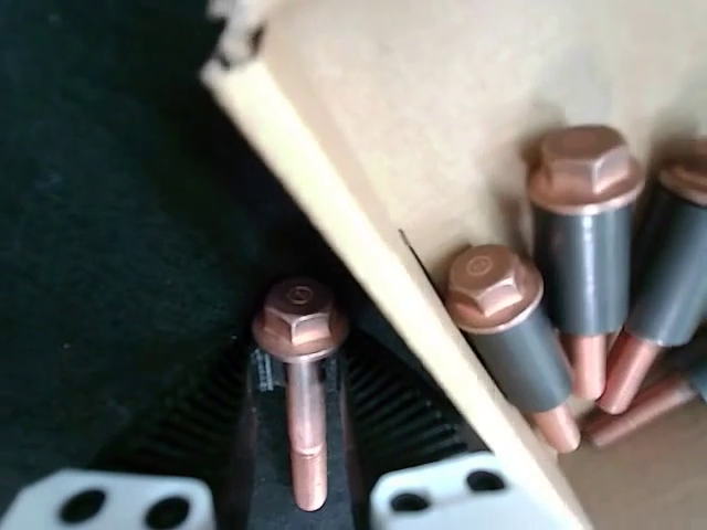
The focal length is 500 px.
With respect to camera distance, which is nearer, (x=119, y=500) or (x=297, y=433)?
(x=119, y=500)

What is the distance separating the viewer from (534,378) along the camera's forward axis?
107 millimetres

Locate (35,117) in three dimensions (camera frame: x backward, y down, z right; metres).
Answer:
(-0.085, -0.023, -0.052)

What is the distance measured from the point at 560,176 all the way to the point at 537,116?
19mm

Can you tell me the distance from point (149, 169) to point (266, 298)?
0.034 meters

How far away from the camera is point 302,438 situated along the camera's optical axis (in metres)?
0.117

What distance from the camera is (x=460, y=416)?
8.8 cm

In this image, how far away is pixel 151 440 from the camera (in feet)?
0.266

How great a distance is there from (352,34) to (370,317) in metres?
0.062

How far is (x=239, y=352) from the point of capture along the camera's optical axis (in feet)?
0.339

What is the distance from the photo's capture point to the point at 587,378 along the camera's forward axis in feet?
0.383

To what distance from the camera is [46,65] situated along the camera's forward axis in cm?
8.2

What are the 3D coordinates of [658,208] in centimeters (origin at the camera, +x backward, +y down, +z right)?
(-10.6, -1.0, 6.6)

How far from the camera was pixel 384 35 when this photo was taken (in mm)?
89

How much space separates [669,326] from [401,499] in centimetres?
7.5

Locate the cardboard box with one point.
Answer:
[365,254]

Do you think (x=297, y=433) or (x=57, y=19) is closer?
(x=57, y=19)

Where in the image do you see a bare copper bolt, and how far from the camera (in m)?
[299,325], 0.102 m
